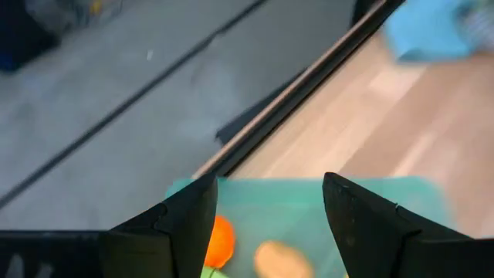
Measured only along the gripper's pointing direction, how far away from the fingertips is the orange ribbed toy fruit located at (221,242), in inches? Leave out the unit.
4.1
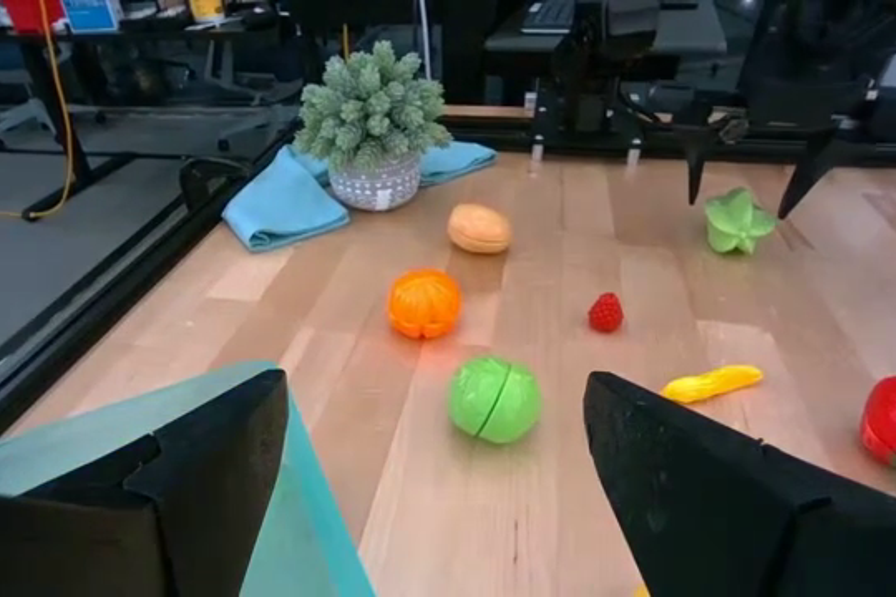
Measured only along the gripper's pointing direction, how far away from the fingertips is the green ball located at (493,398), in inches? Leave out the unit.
6.1
